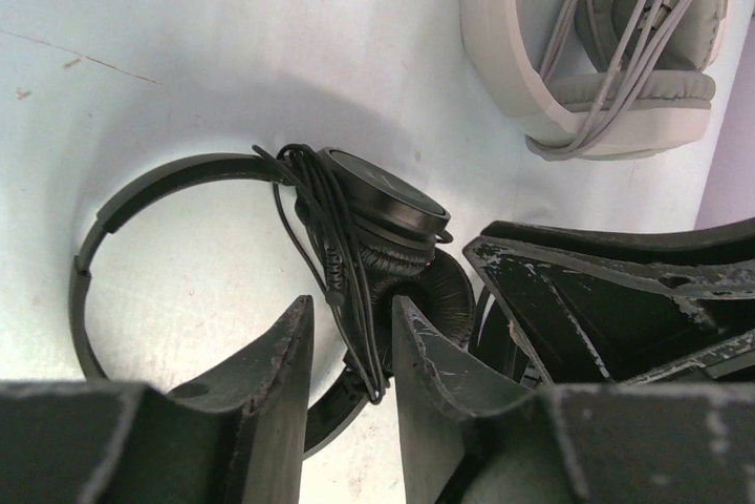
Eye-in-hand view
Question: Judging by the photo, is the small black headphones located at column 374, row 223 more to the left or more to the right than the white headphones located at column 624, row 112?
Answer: Left.

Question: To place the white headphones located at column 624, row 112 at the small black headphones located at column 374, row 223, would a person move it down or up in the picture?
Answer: Down.

